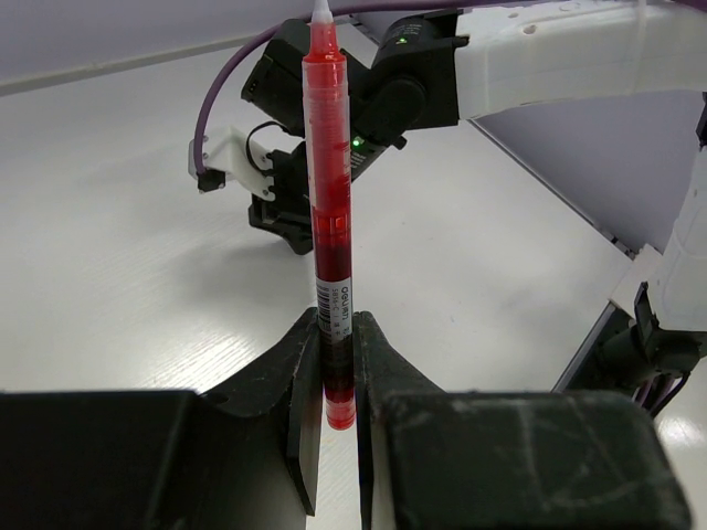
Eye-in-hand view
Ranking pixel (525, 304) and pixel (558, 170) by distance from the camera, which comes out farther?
pixel (558, 170)
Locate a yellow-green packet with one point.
I'd need a view that shows the yellow-green packet, and this one doesn't.
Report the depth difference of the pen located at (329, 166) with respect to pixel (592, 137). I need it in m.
-0.623 meters
